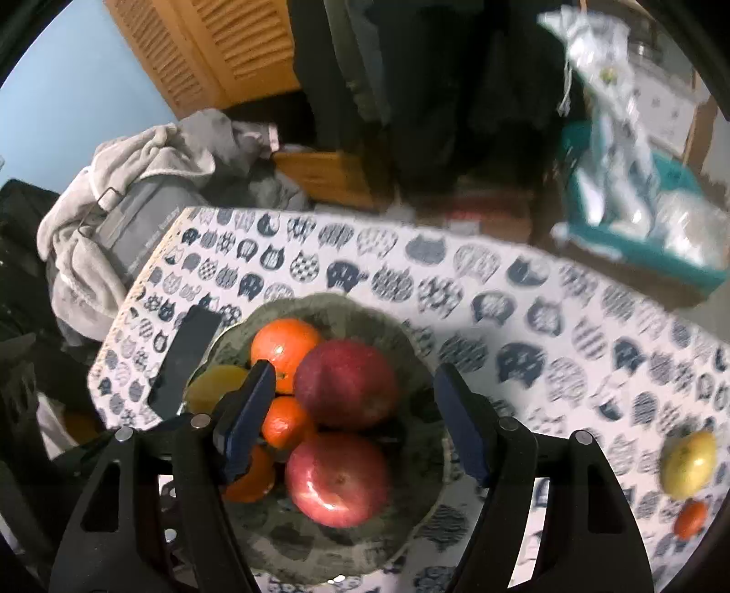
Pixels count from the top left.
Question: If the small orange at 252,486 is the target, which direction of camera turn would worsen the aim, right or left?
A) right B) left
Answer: A

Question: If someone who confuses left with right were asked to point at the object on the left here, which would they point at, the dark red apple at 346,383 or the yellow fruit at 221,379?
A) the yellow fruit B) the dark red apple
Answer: B

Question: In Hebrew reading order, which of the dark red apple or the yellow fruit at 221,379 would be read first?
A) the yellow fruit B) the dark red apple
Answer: B

